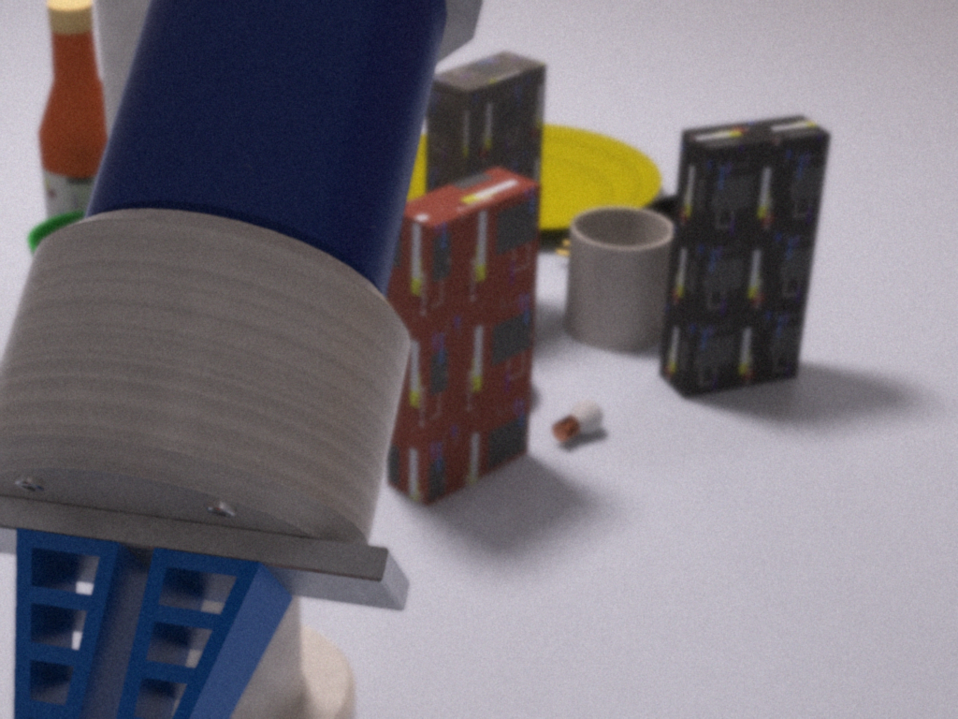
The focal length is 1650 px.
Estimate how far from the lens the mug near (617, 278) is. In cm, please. 117.6
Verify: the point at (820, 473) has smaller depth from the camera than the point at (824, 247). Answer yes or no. yes
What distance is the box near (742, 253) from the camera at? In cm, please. 110.5
